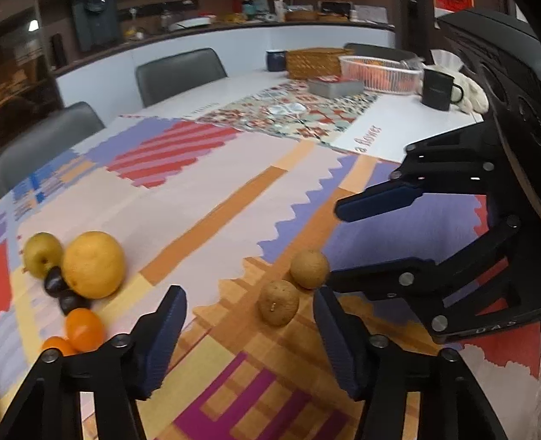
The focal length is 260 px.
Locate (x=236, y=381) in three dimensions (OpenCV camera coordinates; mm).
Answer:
(-18, 92, 127)

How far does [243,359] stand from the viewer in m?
0.138

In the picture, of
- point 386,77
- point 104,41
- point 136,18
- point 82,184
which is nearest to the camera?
point 82,184

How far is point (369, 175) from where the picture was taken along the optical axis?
0.893ft

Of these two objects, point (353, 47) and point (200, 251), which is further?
point (353, 47)

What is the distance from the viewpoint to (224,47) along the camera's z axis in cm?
131.9

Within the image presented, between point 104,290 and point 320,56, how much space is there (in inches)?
29.58

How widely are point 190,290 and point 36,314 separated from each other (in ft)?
0.527

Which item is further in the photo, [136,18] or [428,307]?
[136,18]

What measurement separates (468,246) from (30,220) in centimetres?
48.5

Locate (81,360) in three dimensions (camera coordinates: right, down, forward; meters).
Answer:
(-0.062, 0.047, 0.059)

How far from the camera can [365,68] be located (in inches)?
22.08

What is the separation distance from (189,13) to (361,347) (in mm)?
2068

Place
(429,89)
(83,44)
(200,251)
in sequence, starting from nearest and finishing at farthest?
(200,251)
(429,89)
(83,44)

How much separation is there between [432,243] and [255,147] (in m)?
0.250

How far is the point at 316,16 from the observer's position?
1.407m

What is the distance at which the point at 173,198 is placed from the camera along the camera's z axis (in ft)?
0.877

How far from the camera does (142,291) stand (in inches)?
6.98

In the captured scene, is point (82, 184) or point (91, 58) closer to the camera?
point (82, 184)

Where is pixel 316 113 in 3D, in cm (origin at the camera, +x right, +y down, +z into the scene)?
(8.7, -19.6, 44.5)

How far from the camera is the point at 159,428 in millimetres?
101

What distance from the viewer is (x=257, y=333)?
15.1cm

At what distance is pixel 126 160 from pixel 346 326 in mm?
407
